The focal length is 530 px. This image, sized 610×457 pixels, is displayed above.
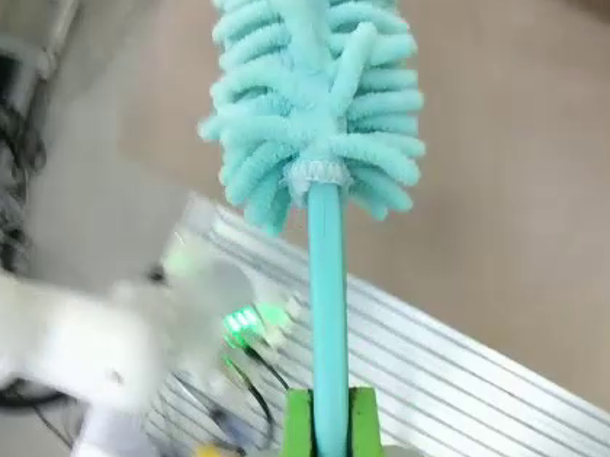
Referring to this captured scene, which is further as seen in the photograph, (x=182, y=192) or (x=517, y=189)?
(x=182, y=192)

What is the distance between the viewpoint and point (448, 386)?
732 millimetres

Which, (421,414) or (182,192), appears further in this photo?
(182,192)

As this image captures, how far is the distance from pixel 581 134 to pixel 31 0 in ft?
7.643

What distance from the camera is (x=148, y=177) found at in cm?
178.9

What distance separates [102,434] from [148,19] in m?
1.489

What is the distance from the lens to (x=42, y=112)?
1995 mm

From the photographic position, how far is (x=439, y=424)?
0.735m

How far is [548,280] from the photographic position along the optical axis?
1.808 feet

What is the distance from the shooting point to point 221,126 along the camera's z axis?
0.134m

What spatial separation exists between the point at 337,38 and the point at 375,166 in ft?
0.116

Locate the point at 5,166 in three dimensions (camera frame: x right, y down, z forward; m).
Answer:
(-1.259, -0.283, 1.952)

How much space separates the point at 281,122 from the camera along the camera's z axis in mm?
127

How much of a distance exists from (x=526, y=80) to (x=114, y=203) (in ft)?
5.299

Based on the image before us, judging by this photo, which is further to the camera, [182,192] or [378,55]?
[182,192]

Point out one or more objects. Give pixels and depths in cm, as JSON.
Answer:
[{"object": "duster", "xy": [310, 68], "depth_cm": 12.8}]

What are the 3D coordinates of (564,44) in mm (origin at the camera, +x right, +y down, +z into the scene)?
(300, -219, 534)

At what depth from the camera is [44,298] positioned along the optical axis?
1.587ft
